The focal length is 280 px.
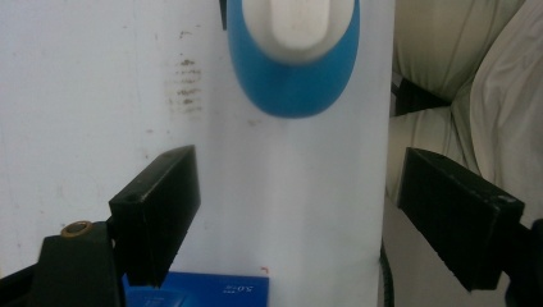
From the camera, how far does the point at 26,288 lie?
0.058m

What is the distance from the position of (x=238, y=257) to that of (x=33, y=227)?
27.1cm

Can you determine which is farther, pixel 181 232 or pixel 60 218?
pixel 60 218

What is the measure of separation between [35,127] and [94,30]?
0.467 feet

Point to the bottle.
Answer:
(295, 90)

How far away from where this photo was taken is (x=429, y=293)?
1.036 meters

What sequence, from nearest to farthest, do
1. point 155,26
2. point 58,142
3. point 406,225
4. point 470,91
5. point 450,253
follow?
1. point 450,253
2. point 155,26
3. point 58,142
4. point 470,91
5. point 406,225

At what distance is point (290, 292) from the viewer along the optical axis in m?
0.359

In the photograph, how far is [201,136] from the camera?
33.6 centimetres

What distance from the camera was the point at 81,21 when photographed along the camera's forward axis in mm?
325

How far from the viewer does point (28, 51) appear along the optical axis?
331 mm

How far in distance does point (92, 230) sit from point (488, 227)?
3.69 inches

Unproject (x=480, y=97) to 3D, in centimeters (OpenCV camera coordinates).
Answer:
(30.8, -8.3, 40.7)

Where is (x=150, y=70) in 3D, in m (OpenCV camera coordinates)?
(-0.144, -0.099, 0.329)

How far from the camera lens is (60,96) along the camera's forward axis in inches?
13.25

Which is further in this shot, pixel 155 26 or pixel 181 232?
pixel 155 26

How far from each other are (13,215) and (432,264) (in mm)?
1194

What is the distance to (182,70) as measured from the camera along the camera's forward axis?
1.075 feet
